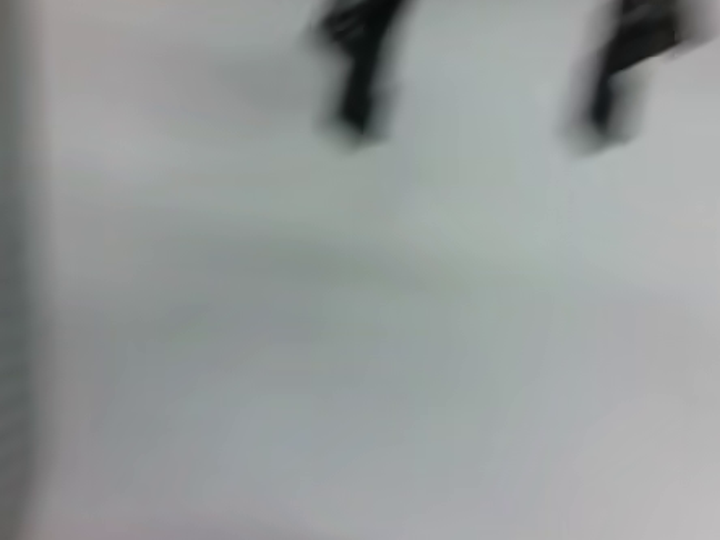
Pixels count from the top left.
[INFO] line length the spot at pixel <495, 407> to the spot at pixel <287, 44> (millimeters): 246
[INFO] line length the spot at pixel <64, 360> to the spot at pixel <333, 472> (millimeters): 104
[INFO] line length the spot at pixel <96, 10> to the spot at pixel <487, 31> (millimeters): 212
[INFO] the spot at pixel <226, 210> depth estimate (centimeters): 42
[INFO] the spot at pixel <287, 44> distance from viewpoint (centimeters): 52
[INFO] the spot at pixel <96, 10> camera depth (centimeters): 52
